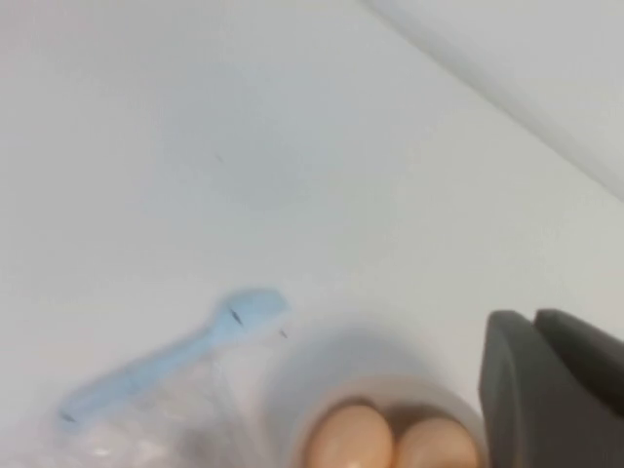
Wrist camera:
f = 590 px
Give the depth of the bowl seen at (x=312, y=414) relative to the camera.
0.341 m

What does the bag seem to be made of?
Clear plastic

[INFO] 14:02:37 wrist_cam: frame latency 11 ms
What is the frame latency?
11 ms

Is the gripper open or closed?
It looks closed

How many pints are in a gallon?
There are 8 pints in a gallon.

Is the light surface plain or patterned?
Mostly plain

